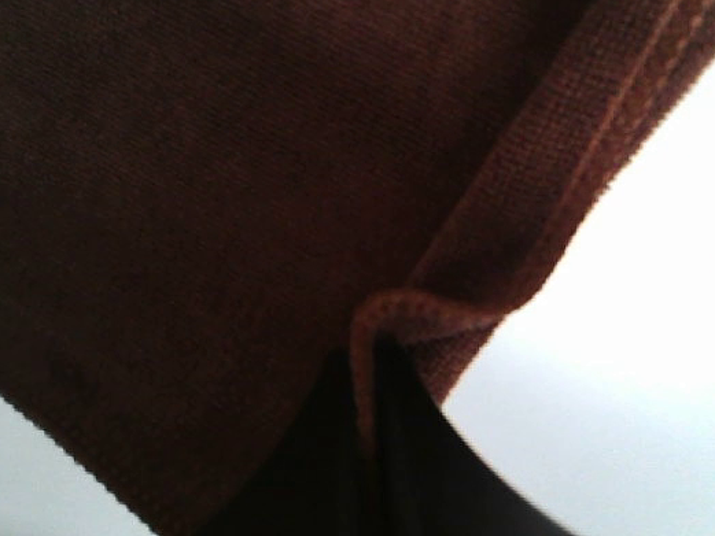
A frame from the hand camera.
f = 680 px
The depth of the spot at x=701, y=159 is 7.9 in.
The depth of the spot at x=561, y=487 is 9.7 in.
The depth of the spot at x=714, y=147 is 7.9 in.
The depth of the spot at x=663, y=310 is 8.7 in.
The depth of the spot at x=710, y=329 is 9.0 in.
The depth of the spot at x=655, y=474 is 9.9 in.
